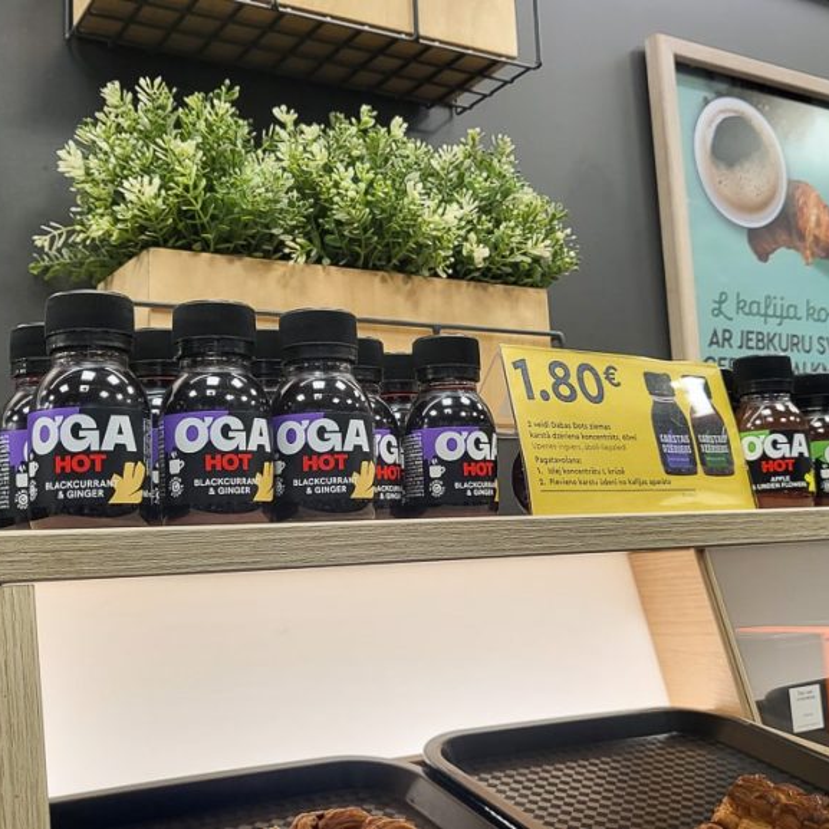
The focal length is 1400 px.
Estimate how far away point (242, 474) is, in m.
0.640
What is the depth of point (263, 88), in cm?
122.0
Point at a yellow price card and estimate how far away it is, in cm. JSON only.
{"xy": [624, 433], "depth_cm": 77.0}
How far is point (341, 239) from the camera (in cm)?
106.5
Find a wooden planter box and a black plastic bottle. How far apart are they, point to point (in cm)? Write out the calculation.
Wooden planter box: pixel (341, 292), depth ≈ 105.2 cm
Black plastic bottle: pixel (89, 417), depth ≈ 61.4 cm
Offset across the image ≈ 11.8 cm
Depth offset = 105.2 − 61.4 = 43.8 cm
Total distance = √(offset across the image² + depth offset²) = √(11.8² + 43.8²) = 45.4 cm
